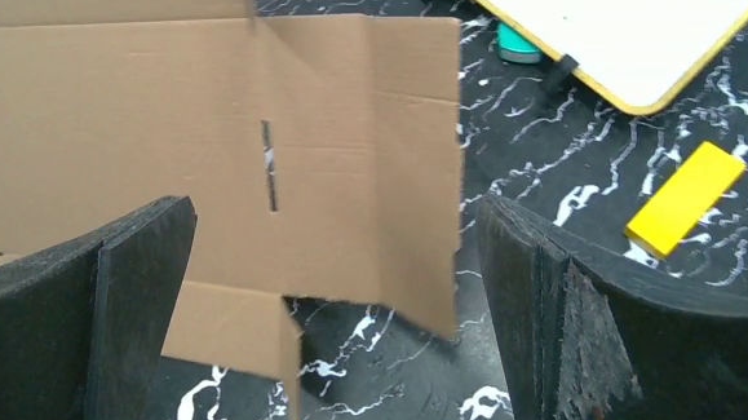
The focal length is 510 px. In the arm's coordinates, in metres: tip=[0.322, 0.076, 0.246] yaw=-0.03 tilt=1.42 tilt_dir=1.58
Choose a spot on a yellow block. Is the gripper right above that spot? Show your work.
Yellow block: at (708, 173)
Going straight down, the gripper lands at: (413, 342)
Offset right in the image ~ 0.208 m
Offset up in the image ~ 0.093 m
Image right, in the arm's axes = (cos(yaw), sin(yaw)) = (cos(-0.03), sin(-0.03)) = (1.000, -0.030)
Image up, in the arm's axes = (-sin(yaw), cos(yaw)) = (0.030, 1.000)
Move = offset right * image right + offset up * image up = 0.208 * (1.000, -0.030) + 0.093 * (0.030, 1.000) = (0.211, 0.087) m
New position = tip + move = (0.322, 0.076) + (0.211, 0.087) = (0.533, 0.163) m
Distance to move = sqrt(0.211**2 + 0.087**2) = 0.228 m
Lined up (within 0.02 m)? 0.228 >= 0.02, so no
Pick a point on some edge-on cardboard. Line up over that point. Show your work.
Edge-on cardboard: at (116, 76)
Going straight down, the gripper lands at: (413, 342)
Offset right in the image ~ -0.167 m
Offset up in the image ~ 0.147 m
Image right, in the arm's axes = (cos(yaw), sin(yaw)) = (cos(-0.03), sin(-0.03)) = (1.000, -0.030)
Image up, in the arm's axes = (-sin(yaw), cos(yaw)) = (0.030, 1.000)
Move = offset right * image right + offset up * image up = -0.167 * (1.000, -0.030) + 0.147 * (0.030, 1.000) = (-0.163, 0.152) m
New position = tip + move = (0.322, 0.076) + (-0.163, 0.152) = (0.159, 0.228) m
Distance to move = sqrt((-0.163)**2 + 0.152**2) = 0.223 m
Lined up before moving (within 0.02 m)? 0.223 >= 0.02, so no
